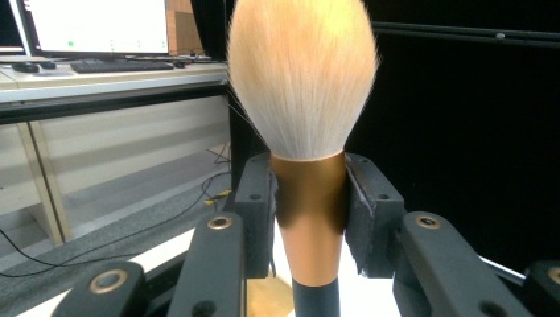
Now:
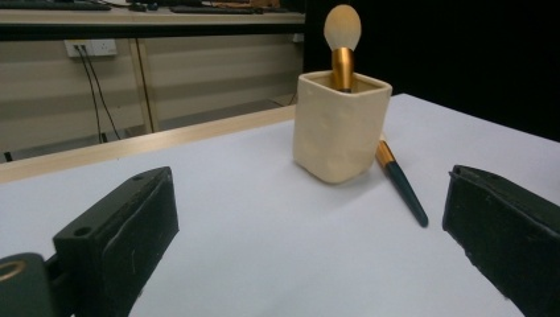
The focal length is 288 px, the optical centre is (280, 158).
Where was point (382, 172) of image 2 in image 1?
out of view
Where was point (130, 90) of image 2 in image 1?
[18, 166]
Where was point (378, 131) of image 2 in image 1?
out of view
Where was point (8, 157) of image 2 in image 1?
out of view
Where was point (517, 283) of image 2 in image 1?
on the gripper
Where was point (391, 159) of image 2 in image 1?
out of view
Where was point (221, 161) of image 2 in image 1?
out of view
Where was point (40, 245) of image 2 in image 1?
out of view
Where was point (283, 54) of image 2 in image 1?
[209, 107]
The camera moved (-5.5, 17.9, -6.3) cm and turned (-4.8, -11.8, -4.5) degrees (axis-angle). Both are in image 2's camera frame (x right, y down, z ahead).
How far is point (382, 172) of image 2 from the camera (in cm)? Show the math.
Same point in image 1: out of view, so can't triangulate
Depth: about 35.9 cm
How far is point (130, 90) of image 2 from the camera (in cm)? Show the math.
Same point in image 1: (18, 166)
Lens distortion: small
With the camera's turn undone = (18, 166) rotated by (4.8, 11.8, 4.5) degrees = (111, 127)
Parallax in y = 127 - 90 = 37 px
Pixels from centre = 127 - 158 = -31 px
Depth = (focal length * move down - pixels from centre * move ahead) / parallax = (288 * 17.9 - (-31) * (-6.3)) / 37 = (5155.2 - 195.3) / 37 = 4959.9 / 37 = 134.1 cm
